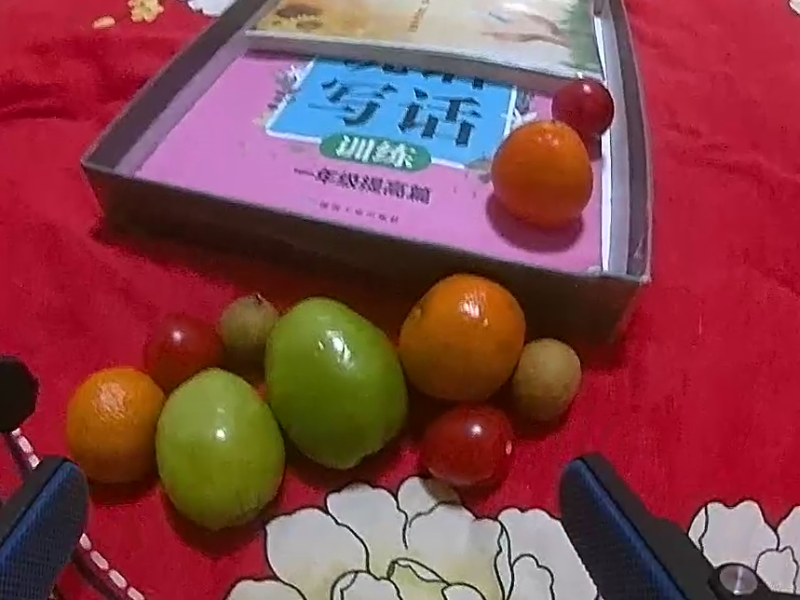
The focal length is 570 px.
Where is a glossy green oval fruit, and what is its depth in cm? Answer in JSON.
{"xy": [220, 460], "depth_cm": 15.9}
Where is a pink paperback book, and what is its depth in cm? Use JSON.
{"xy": [239, 145], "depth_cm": 26.6}
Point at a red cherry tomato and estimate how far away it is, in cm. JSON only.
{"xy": [467, 443], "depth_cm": 16.5}
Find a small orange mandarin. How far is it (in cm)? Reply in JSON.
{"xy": [114, 423], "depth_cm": 16.9}
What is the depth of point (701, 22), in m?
0.31
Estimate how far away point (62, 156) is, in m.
0.28
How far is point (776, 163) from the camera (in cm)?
22.8
